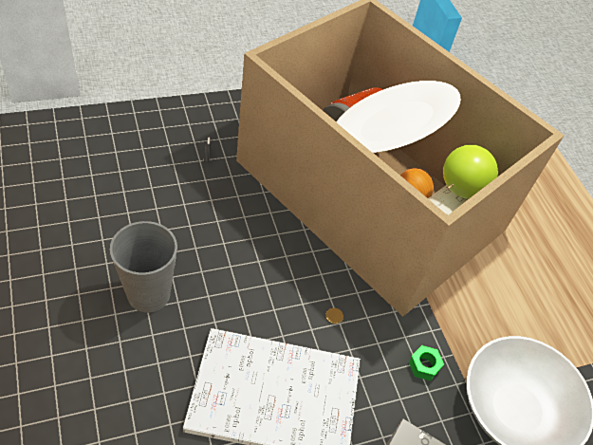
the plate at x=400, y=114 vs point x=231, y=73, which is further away Point x=231, y=73 is the more distant one.
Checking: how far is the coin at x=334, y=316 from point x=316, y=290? That's roughly 4.9 cm.
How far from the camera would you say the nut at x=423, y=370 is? The nut at x=423, y=370 sits about 88.7 cm away.
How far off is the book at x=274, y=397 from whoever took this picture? Around 84.6 cm.
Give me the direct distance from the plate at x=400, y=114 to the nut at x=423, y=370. I'd say 36.7 cm.
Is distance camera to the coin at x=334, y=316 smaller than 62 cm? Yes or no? No
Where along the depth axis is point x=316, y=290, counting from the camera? About 96.9 cm from the camera.
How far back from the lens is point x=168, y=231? The depth is 86.2 cm.
